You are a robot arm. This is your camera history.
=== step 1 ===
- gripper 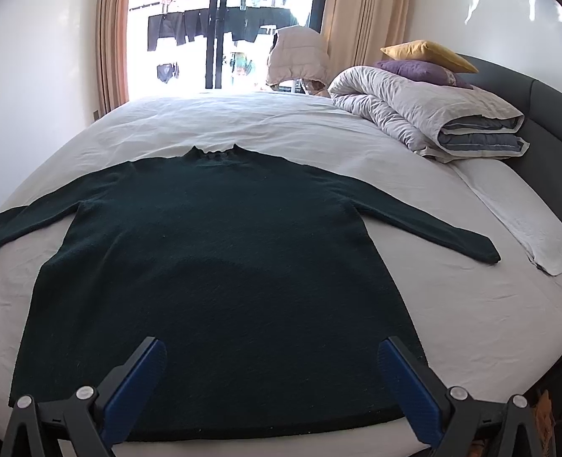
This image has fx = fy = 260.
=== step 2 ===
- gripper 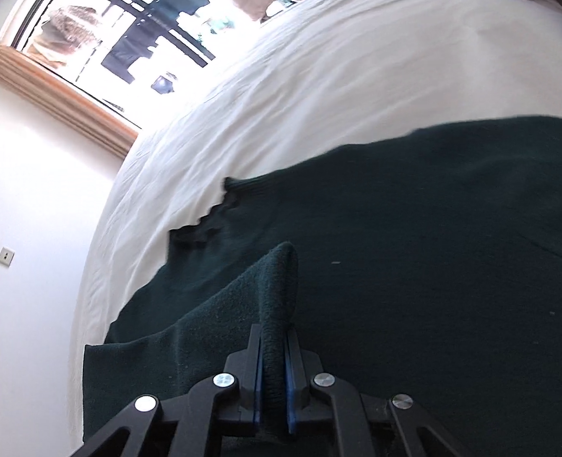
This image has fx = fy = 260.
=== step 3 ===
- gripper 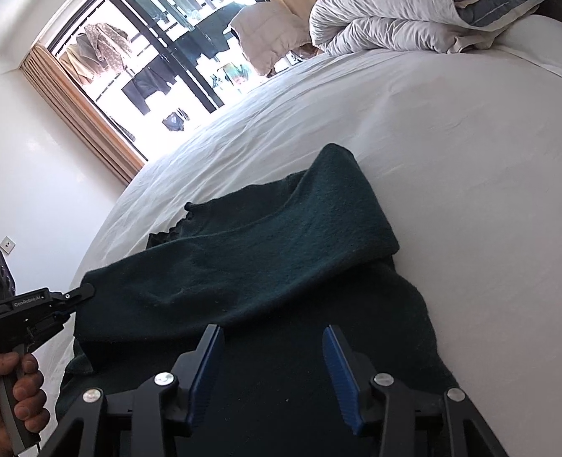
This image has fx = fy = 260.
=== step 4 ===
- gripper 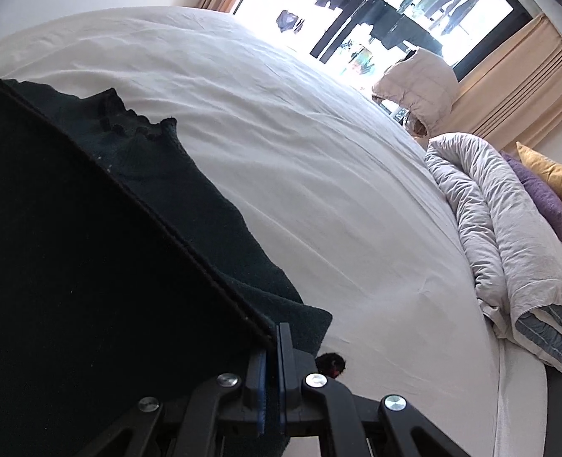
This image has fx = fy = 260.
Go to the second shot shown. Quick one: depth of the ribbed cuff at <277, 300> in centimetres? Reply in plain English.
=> Along the camera's viewing axis, the ribbed cuff at <277, 300> is 11 centimetres out.
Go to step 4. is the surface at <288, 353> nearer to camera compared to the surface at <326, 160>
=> Yes
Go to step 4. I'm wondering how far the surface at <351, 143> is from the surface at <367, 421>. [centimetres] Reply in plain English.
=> Measured in 3D, the distance from the surface at <367, 421> to the surface at <351, 143> is 51 centimetres.
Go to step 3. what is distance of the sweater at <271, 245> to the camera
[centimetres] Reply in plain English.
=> From where the picture was taken, the sweater at <271, 245> is about 23 centimetres away.
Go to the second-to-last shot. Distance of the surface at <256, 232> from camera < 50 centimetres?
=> Yes
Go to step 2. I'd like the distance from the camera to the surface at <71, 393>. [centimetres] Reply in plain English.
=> From where the picture was taken, the surface at <71, 393> is about 26 centimetres away.
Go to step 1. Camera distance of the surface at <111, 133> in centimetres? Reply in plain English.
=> The distance between the camera and the surface at <111, 133> comes out to 61 centimetres.
